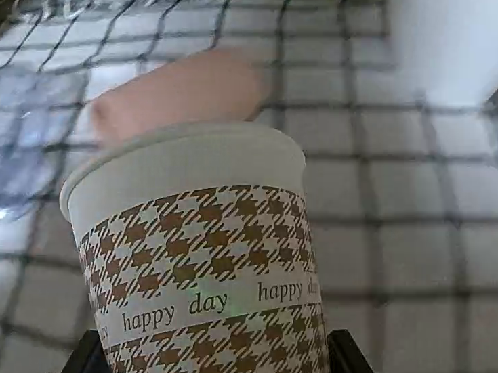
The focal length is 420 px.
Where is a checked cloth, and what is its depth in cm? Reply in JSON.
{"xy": [452, 271], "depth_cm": 22.9}
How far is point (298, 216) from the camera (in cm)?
9.7
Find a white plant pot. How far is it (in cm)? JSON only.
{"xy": [467, 1], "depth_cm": 20.7}
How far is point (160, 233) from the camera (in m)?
0.086
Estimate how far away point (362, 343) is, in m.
0.217
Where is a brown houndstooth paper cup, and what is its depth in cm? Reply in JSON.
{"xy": [192, 233], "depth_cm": 8.5}
